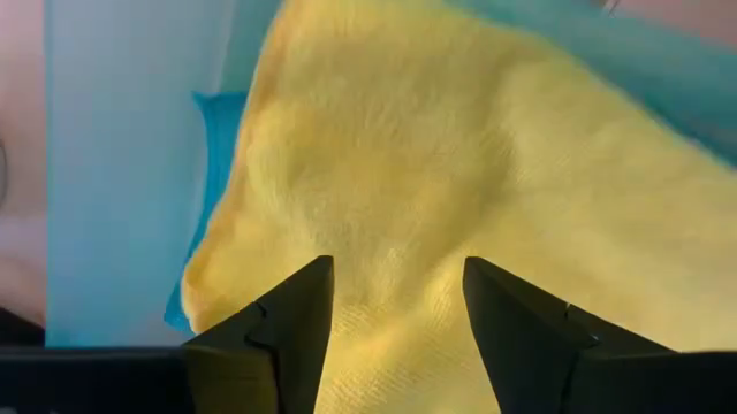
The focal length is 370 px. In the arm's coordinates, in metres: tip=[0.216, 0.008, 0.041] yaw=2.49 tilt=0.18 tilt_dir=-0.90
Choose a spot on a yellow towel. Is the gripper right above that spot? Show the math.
Yellow towel: at (484, 162)
Where the gripper would land: (413, 237)
Offset right in the image ≈ 0.024 m
Offset up in the image ≈ 0.027 m
Image right, in the arm's axes = (cos(yaw), sin(yaw)) = (cos(2.49), sin(2.49)) = (-0.795, 0.606)
Image up, in the arm's axes = (-sin(yaw), cos(yaw)) = (-0.606, -0.795)
Move = offset right * image right + offset up * image up = 0.024 * (-0.795, 0.606) + 0.027 * (-0.606, -0.795) = (-0.035, -0.007) m
Goal = tip + move = (0.216, 0.008) + (-0.035, -0.007) = (0.181, 0.001) m
Distance to move = sqrt((-0.035)^2 + (-0.007)^2) = 0.036 m
Lined up (within 0.02 m)? 0.036 >= 0.02, so no
